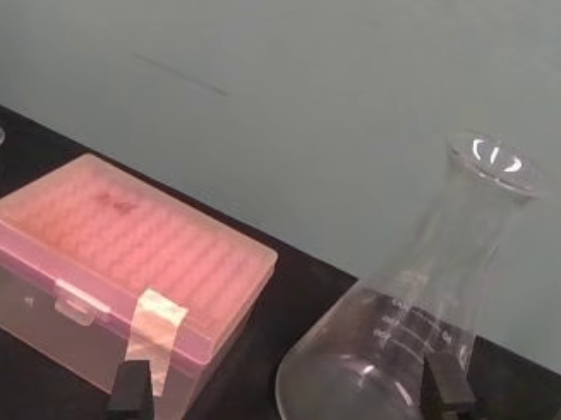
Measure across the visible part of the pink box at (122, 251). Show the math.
True size ≈ 9.2 cm
Opposite edges: (56, 361), (158, 192)
Size in pixels = √((158 − 56)² + (361 − 192)²) = 197 px
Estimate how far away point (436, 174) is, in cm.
66.8
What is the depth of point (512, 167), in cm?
26.3
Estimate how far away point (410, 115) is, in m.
0.657
